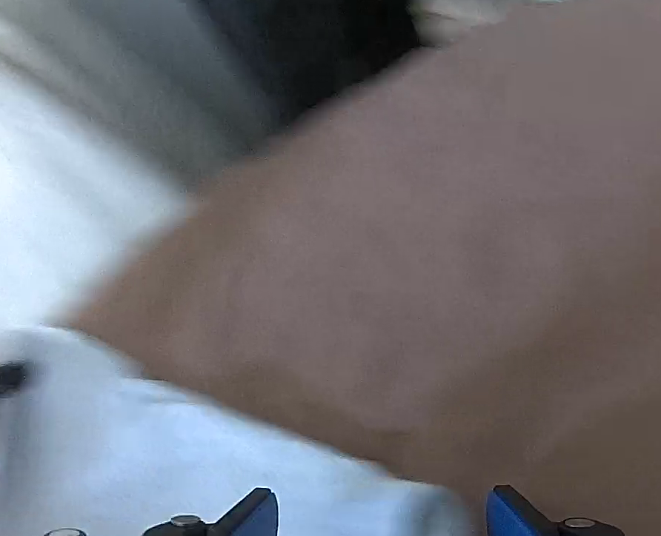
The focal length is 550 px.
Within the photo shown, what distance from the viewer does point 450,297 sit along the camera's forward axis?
0.791 feet

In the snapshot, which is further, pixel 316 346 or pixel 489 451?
pixel 316 346

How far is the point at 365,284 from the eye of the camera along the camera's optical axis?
276mm

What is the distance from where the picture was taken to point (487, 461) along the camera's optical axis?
184 mm

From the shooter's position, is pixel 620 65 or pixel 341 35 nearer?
pixel 620 65

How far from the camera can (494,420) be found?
0.193 meters

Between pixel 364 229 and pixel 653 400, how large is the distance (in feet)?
0.589

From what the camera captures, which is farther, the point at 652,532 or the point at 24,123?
the point at 24,123

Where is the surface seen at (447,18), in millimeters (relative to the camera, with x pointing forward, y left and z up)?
(706, -152, 357)

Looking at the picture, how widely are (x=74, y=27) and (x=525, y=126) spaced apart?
587 millimetres

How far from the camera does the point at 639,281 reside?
19.3 centimetres

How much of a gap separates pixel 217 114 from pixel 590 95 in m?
0.609

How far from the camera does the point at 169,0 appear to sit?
69.8 centimetres

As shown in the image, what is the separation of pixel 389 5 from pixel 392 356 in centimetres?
58.8

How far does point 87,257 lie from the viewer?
590 millimetres

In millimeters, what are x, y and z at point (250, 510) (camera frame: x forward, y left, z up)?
(113, 19, -53)

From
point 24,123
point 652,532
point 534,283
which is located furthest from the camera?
point 24,123

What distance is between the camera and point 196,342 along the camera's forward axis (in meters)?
0.326

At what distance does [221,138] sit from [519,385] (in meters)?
0.654

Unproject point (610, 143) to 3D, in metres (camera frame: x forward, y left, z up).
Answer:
(0.246, -0.135, 0.068)

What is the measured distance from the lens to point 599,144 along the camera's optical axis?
249mm

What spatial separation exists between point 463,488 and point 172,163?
56.2 centimetres

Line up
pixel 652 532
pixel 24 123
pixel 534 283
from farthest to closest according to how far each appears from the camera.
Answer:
pixel 24 123, pixel 534 283, pixel 652 532
